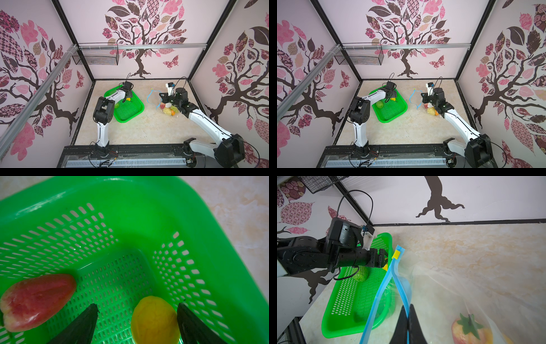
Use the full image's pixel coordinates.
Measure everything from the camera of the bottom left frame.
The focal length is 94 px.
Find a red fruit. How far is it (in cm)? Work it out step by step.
Location: (36, 302)
Edges: (33, 278), (44, 322)
Size in the image = sqrt((44 - 33)^2 + (322 - 278)^2) = 45 px
Actual size: about 5.3 cm
Depth = focal length * actual size / size in the image = 94 * 5.3 / 45 = 11.1 cm
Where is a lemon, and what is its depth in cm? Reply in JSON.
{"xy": [154, 319], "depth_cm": 8.9}
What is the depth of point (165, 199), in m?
0.065
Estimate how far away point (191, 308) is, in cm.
9.4
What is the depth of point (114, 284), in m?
0.145
